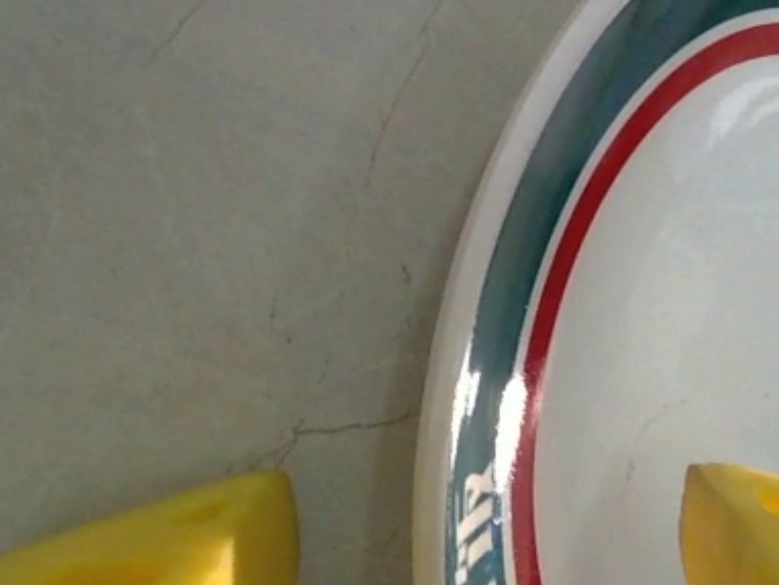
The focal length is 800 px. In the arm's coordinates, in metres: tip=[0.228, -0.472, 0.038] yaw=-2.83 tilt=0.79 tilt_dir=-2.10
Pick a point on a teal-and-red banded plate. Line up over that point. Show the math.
Teal-and-red banded plate: at (757, 329)
Going straight down, the gripper lands at: (482, 507)
Error right in the image ≈ 0.065 m
Error up in the image ≈ 0.016 m
Image right, in the arm's axes = (cos(yaw), sin(yaw)) = (cos(-2.83), sin(-2.83)) = (-0.952, -0.307)
Image up, in the arm's axes = (-sin(yaw), cos(yaw)) = (0.307, -0.952)
Move = error right × image right + error up × image up = 0.065 × (-0.952, -0.307) + 0.016 × (0.307, -0.952) = (-0.057, -0.035) m
New position = tip + move = (0.228, -0.472) + (-0.057, -0.035) = (0.171, -0.507) m
Length of the move = √((-0.057)² + (-0.035)²) = 0.067 m
Already lined up (within 0.02 m)? 0.067 ≥ 0.02, so no
